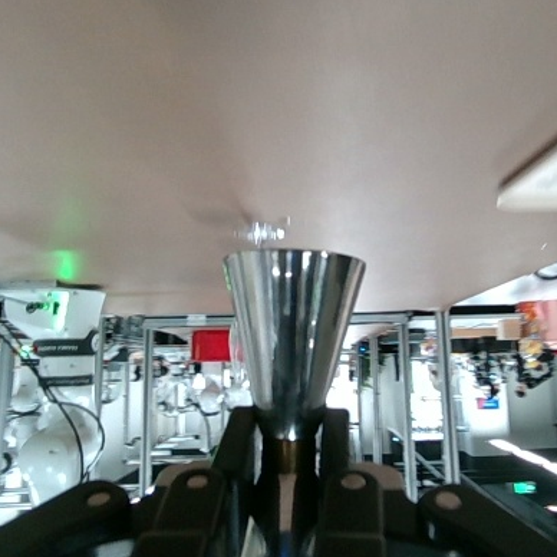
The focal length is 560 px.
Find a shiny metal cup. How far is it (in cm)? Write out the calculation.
Position in the image: (295, 295)
Opposite edges: (294, 250), (294, 440)
Size in pixels = 440 − 250 = 190 px
Actual size ≈ 4.8 cm
Depth = focal length × actual size / size in pixels = 560 × 4.8 / 190 = 14.1 cm
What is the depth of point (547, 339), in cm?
185.4
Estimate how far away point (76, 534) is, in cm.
10.1
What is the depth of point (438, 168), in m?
0.52
